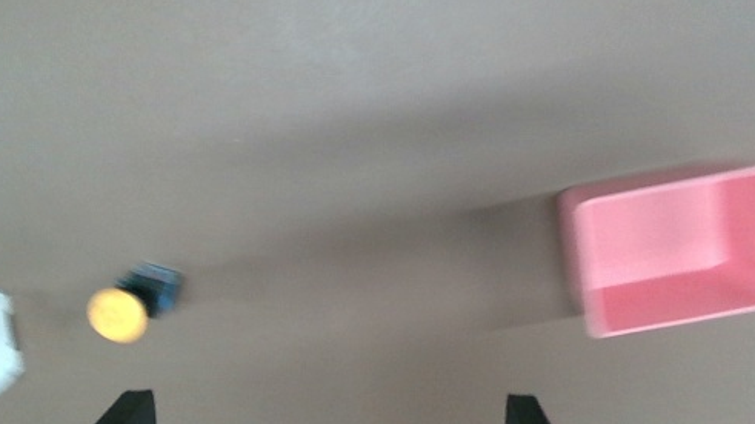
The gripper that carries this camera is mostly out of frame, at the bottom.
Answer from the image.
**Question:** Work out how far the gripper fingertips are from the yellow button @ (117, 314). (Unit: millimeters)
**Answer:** About 328 mm.

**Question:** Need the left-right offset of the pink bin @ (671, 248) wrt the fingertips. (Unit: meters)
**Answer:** Around 0.266 m to the right.

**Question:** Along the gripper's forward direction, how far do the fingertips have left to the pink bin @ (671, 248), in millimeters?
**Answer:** 338 mm ahead.

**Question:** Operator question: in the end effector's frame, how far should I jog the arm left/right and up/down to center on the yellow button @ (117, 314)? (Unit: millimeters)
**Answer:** Go 177 mm to the left and 61 mm down.

